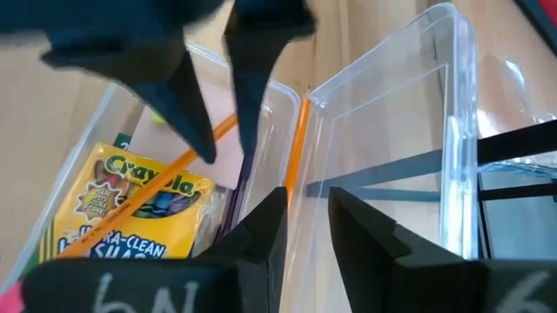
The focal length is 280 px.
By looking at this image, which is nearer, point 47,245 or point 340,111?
point 47,245

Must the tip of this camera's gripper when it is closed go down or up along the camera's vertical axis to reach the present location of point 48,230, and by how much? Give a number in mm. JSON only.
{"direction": "down", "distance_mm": 26}

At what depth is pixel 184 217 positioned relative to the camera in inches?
7.26

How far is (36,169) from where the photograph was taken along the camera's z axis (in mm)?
171

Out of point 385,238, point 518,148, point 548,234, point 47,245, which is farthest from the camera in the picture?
point 548,234

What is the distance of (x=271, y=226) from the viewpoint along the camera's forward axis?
7.3 centimetres

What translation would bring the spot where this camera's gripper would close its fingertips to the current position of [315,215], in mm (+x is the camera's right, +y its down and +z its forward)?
(24, 34, 141)

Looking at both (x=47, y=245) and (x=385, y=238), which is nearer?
(x=385, y=238)

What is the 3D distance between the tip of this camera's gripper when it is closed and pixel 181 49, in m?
0.078

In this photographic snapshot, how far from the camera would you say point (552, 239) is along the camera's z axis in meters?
0.408

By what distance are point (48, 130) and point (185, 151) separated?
3.36 inches

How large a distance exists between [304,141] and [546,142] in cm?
17.8

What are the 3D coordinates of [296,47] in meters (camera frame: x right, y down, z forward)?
(0.020, -0.110, 0.283)

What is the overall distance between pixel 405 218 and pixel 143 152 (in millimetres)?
259

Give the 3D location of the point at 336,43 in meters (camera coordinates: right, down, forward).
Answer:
(0.066, -0.124, 0.308)

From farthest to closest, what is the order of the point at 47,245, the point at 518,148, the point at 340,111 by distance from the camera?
the point at 340,111, the point at 47,245, the point at 518,148

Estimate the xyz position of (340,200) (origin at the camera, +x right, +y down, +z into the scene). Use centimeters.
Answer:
(2.0, 1.4, 8.9)

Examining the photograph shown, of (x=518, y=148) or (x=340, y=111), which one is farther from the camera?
(x=340, y=111)

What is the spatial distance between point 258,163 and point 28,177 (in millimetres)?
151

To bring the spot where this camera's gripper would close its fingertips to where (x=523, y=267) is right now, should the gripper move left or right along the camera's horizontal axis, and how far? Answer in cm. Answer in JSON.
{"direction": "right", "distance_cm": 1.9}

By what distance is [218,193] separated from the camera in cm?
21.6

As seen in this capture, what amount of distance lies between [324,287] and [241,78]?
19.5 centimetres

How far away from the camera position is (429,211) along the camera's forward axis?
1.029ft

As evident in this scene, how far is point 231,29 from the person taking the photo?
3.86 inches

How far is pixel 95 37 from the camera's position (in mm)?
88

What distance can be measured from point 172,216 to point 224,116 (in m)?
0.089

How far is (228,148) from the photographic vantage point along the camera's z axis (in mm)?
225
